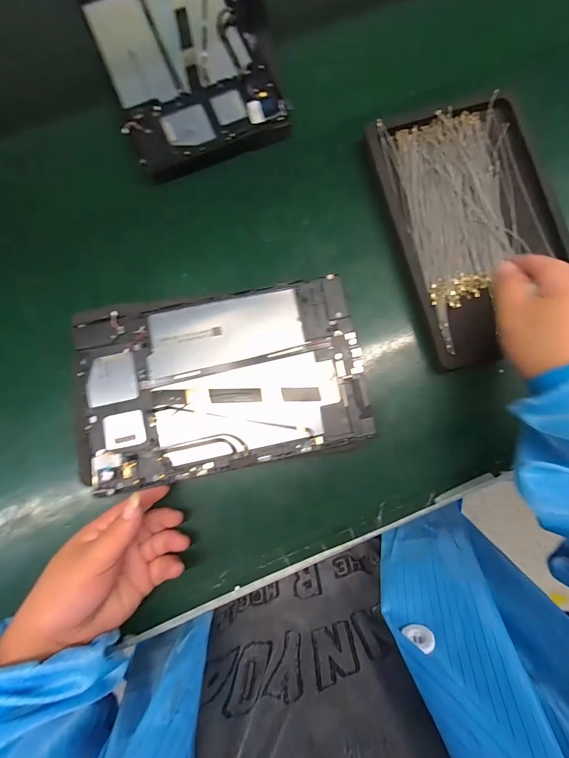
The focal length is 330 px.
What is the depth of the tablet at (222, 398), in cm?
28.5
